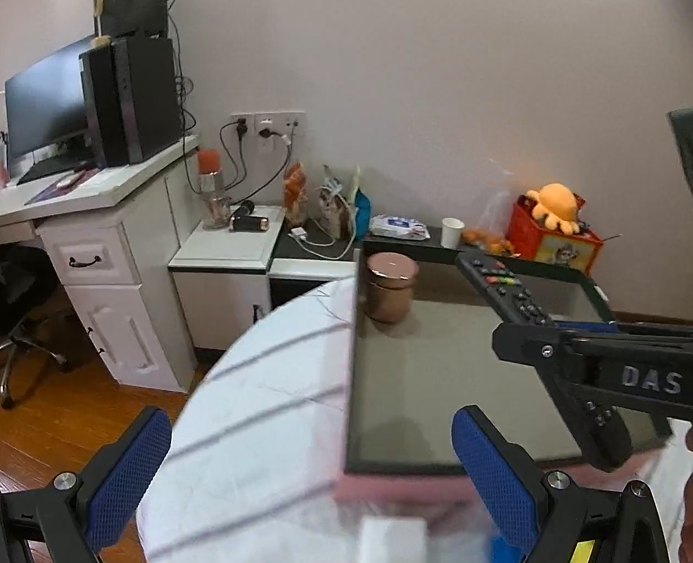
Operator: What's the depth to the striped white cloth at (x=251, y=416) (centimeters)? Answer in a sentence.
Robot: The z-distance from the camera to the striped white cloth at (x=251, y=416) is 23 cm.
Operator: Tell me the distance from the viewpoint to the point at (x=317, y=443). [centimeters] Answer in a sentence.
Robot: The point at (x=317, y=443) lies at roughly 22 cm from the camera.
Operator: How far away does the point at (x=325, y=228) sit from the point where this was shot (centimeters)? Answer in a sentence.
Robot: The estimated depth of the point at (x=325, y=228) from the camera is 112 cm.
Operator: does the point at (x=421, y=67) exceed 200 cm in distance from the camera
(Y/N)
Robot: N
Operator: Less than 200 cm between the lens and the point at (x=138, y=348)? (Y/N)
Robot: Y
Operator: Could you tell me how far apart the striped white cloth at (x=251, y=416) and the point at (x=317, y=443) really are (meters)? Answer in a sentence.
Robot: The segment joining the striped white cloth at (x=251, y=416) and the point at (x=317, y=443) has a length of 0.05 m.
